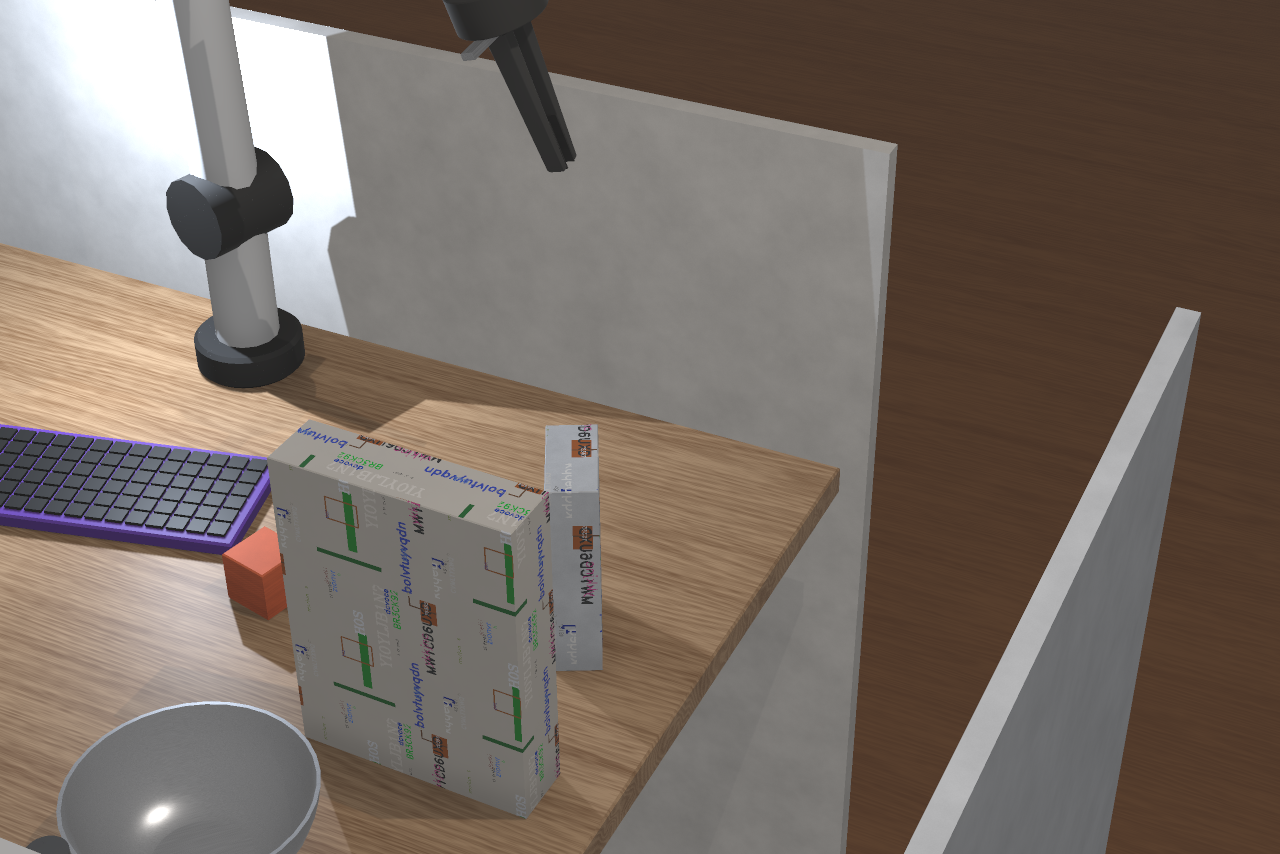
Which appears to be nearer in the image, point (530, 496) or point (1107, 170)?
point (530, 496)

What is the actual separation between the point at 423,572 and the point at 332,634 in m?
0.124

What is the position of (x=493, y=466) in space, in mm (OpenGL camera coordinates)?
(-134, -36, -1889)

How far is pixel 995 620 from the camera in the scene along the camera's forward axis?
9.301 feet

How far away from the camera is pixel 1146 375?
5.174 ft

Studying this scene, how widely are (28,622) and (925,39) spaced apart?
3.044 m

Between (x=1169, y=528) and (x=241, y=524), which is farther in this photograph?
(x=1169, y=528)

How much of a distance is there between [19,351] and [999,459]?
5.249ft

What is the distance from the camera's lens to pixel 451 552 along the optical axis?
140.9cm

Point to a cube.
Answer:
[256, 574]

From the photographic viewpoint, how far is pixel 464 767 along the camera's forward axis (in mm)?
1529

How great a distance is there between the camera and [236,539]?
5.861 feet

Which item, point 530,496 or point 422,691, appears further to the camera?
point 422,691

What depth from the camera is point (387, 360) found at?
203.4cm

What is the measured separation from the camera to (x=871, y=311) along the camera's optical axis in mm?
1838

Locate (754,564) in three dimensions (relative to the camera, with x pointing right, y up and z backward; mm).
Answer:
(98, -118, -1770)

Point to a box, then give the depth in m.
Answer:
[575,544], 1.585 m

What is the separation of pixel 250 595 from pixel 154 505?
16.5 centimetres

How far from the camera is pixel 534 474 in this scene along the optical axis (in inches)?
73.95
